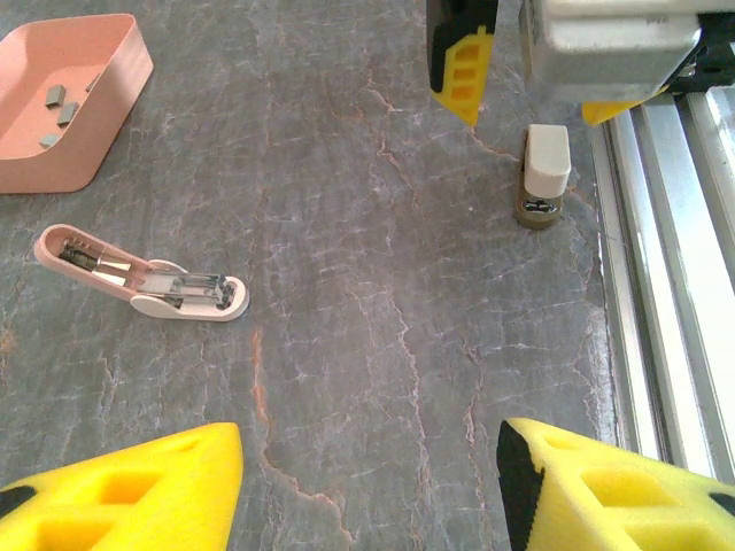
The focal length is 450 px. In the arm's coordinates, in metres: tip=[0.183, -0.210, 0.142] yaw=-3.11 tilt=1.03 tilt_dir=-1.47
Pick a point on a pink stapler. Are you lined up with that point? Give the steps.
Pink stapler: at (156, 287)
Where the gripper would land, going straight down: (407, 510)
Offset right in the picture ≈ -0.139 m
Offset up in the picture ≈ 0.117 m
Picture right, in the arm's axes = (cos(yaw), sin(yaw)) = (cos(-3.11), sin(-3.11)) = (-1.000, -0.032)
Picture up, in the arm's axes = (-sin(yaw), cos(yaw)) = (0.032, -1.000)
Move = offset right × picture right + offset up × picture up = -0.139 × (-1.000, -0.032) + 0.117 × (0.032, -1.000) = (0.143, -0.113) m
Target = tip + move = (0.183, -0.210) + (0.143, -0.113) = (0.326, -0.323) m
Length of the move = √(0.143² + (-0.113)²) = 0.182 m
Lined up (within 0.02 m)? 0.182 ≥ 0.02, so no
